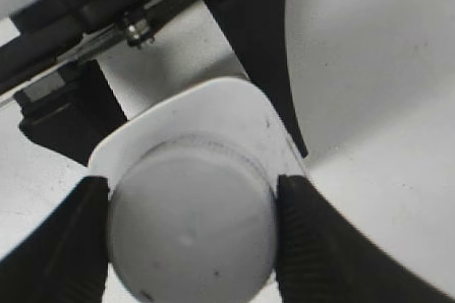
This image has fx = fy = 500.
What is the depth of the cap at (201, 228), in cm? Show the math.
Actual size ~ 3.5 cm
Edges: (108, 228), (276, 228)
Size in pixels = 276 - 108 = 168 px
Depth = focal length * actual size / size in pixels = 500 * 3.5 / 168 = 10.4 cm
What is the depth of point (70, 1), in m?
0.127
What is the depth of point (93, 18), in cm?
12.8
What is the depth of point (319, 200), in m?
0.103
